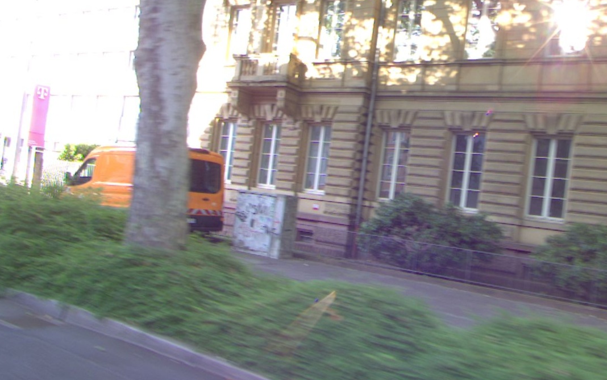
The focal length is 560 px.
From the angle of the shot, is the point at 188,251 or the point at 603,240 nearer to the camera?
the point at 188,251

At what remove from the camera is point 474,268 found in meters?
15.4

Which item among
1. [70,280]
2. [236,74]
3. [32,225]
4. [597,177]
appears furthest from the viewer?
[236,74]

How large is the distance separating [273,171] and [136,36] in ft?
43.5

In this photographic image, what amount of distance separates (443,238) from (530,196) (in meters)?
2.76

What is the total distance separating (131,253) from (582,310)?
838 cm

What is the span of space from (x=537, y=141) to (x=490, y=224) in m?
5.87

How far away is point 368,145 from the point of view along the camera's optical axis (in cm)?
1813

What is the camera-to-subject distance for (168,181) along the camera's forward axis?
7.12 m

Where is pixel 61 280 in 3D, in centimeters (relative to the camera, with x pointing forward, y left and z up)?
(687, 269, -99)

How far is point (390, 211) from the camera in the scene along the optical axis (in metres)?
14.2

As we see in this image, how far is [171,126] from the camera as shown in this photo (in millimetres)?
7194

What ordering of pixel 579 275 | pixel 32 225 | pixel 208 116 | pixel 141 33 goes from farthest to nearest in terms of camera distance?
pixel 208 116
pixel 579 275
pixel 32 225
pixel 141 33

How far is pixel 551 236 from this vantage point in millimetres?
12481

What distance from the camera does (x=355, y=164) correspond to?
1795 cm

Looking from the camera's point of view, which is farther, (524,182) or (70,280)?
(524,182)

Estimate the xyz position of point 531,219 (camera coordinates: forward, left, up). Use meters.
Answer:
(14.94, -6.38, -0.77)

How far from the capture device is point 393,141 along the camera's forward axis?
65.2ft

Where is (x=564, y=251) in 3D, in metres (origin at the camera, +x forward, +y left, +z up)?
(12.06, -5.95, -1.34)

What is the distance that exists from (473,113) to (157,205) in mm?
11292

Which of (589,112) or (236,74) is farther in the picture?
(236,74)

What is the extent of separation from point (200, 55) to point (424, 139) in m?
10.3

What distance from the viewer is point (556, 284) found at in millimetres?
11447
